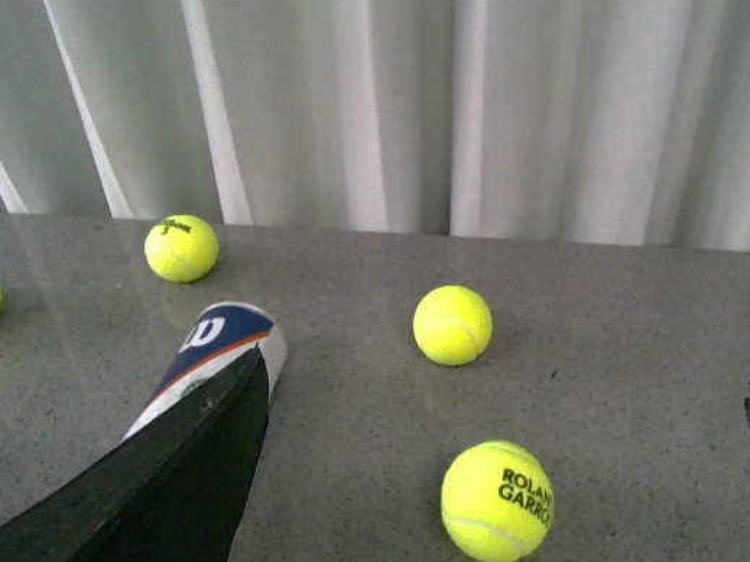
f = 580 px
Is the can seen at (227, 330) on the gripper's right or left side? left
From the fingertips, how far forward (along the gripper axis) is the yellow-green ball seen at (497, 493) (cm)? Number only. 13.4
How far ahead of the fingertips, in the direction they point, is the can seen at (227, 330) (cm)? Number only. 25.5
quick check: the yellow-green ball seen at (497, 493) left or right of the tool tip right
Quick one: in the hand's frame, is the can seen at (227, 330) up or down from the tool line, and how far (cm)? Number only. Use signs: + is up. -19.9
